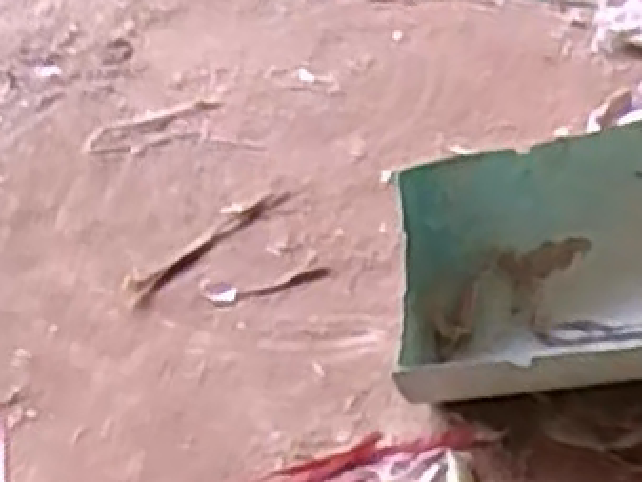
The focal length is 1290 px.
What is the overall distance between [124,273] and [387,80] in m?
0.486

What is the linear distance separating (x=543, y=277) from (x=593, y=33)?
588 millimetres

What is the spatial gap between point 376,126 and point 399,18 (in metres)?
0.293

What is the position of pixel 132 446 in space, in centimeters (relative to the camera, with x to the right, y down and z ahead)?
(-17.1, 18.7, 119.3)

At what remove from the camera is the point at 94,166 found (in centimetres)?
160.6

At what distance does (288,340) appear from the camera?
4.260 feet

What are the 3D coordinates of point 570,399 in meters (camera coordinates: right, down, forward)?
(0.222, 0.141, 1.134)

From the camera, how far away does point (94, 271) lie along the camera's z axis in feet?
4.695

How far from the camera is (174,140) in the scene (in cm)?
163.1

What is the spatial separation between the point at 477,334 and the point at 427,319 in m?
0.050

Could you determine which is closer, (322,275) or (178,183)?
(322,275)

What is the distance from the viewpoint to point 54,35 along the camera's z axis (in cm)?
195.0

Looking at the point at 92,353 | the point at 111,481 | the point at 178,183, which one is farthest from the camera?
the point at 178,183

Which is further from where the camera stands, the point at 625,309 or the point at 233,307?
the point at 233,307

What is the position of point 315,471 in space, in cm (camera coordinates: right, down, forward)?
(-0.5, 20.1, 112.9)

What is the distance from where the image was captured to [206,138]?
1628mm

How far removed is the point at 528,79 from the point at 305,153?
32.4cm

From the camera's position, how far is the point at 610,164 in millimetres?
1254

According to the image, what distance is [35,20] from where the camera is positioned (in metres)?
2.009

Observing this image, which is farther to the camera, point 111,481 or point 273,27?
point 273,27

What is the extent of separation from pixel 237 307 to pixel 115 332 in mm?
125

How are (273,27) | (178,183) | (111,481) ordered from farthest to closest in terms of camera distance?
(273,27), (178,183), (111,481)

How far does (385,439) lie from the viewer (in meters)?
1.140
